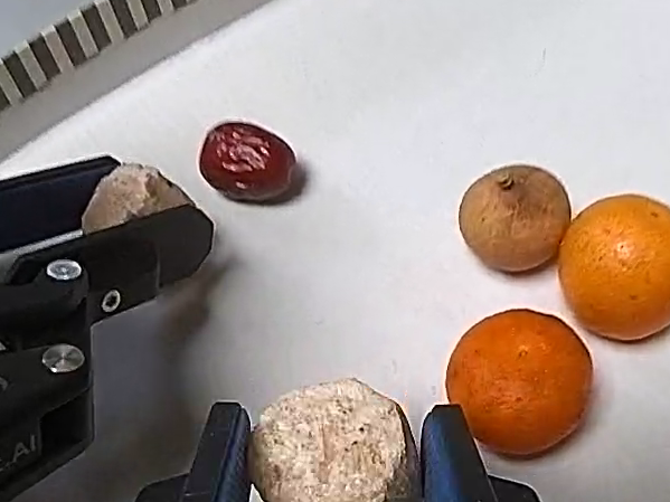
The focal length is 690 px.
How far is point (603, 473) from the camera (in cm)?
13.8
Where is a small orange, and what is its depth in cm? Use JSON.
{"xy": [519, 368], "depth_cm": 13.3}
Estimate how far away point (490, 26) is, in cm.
23.1
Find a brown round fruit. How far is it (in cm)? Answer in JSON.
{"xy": [513, 211], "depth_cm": 15.6}
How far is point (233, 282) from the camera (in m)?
0.184
